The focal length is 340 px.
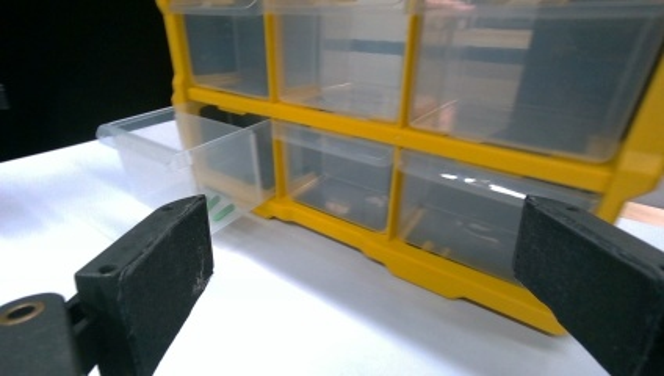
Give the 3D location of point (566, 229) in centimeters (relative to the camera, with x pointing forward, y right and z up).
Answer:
(7.6, 5.3, -0.9)

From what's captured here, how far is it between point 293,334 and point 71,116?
76.9 cm

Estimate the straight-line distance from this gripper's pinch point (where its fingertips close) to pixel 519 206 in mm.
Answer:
135

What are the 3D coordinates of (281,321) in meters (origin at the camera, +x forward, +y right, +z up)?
(0.237, -0.035, -0.094)

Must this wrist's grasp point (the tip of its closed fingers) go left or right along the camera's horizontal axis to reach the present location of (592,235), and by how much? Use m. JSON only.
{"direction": "right", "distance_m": 0.047}

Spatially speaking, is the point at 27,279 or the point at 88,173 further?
the point at 88,173

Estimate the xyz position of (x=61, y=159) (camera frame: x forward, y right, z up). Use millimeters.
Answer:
(498, -398, 42)

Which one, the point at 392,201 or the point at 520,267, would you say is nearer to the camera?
the point at 520,267

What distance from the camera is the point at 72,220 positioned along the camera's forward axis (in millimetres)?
354

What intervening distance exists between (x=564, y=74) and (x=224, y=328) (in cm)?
25.4

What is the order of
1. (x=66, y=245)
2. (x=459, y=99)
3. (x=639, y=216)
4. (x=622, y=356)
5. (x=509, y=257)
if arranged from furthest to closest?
(x=639, y=216) → (x=66, y=245) → (x=509, y=257) → (x=459, y=99) → (x=622, y=356)

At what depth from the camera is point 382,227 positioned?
0.939 feet

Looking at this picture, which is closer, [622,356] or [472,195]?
[622,356]

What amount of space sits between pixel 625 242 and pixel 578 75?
0.458 ft

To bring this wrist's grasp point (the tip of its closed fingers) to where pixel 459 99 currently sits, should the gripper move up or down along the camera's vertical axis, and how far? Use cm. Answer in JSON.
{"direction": "up", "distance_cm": 6.1}

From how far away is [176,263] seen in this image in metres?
0.08

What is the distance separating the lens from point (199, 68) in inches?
13.53

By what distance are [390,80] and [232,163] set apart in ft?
0.47

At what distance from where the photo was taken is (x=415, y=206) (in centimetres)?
26.0

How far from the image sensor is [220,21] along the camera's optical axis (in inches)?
12.06

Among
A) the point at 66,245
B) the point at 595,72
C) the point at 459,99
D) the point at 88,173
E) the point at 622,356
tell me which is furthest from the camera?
the point at 88,173

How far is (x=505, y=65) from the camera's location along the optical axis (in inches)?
7.43

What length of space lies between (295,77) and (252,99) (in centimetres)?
5.6

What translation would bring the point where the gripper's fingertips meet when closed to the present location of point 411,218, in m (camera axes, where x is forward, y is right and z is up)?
(0.155, 0.054, -0.018)

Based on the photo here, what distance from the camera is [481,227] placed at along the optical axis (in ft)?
0.77

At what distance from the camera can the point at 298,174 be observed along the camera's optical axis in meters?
0.32

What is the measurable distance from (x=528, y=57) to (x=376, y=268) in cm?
18.6
